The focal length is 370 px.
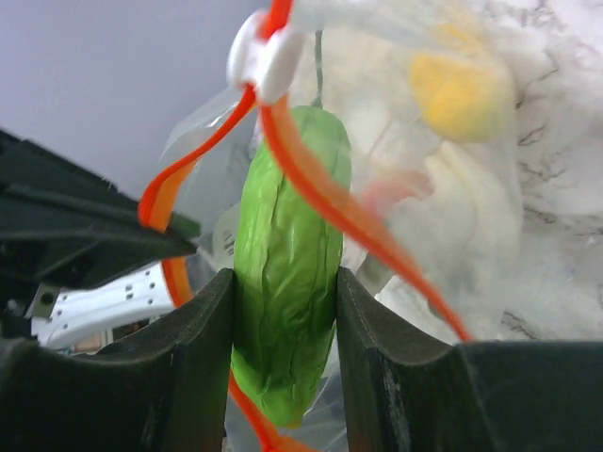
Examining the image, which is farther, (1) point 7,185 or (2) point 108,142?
(2) point 108,142

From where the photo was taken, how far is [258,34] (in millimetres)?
113

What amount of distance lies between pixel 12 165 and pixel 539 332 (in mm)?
302

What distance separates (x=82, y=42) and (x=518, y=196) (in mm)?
548

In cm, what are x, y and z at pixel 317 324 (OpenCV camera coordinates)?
(0.5, 3.5, 13.3)

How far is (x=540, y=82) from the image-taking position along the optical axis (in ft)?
0.785

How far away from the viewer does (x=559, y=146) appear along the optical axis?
231 millimetres

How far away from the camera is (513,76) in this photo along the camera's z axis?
9.97 inches

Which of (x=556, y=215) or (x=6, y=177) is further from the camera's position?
(x=556, y=215)

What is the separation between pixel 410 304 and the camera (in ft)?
1.112

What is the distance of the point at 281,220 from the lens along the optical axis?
13.0 cm

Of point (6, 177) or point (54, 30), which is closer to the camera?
point (6, 177)

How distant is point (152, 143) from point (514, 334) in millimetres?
573

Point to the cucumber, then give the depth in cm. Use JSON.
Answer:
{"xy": [292, 207], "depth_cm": 13.0}

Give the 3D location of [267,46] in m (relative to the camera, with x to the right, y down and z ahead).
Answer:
(-0.011, -0.055, 0.112)

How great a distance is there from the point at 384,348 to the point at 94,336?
1.702 feet

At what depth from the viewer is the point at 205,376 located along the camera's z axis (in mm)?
84

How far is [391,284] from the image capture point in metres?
0.358
